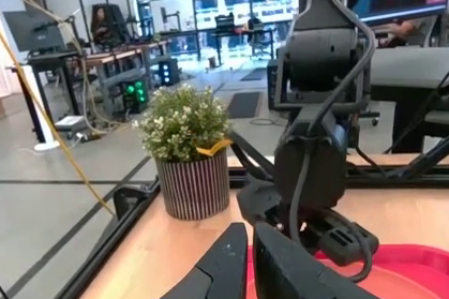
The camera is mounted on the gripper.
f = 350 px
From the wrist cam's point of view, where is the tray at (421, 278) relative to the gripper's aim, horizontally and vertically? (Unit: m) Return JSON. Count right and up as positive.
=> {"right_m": 0.261, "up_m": -0.218}
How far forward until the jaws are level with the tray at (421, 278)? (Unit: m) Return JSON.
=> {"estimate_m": 0.290}
